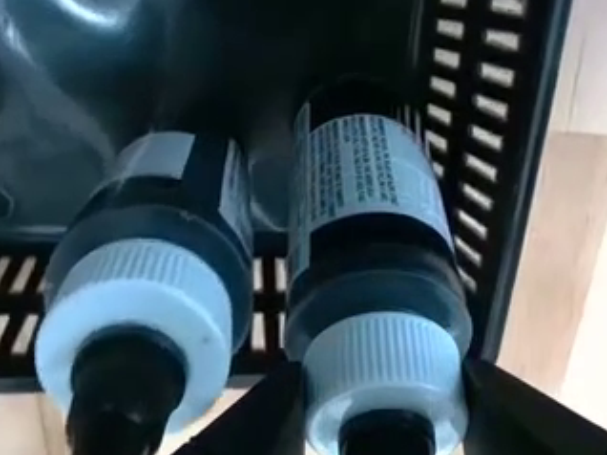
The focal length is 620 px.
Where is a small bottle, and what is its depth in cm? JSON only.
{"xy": [146, 322], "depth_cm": 8.5}
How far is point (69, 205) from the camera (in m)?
0.172
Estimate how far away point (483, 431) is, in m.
0.092
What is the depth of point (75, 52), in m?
0.154
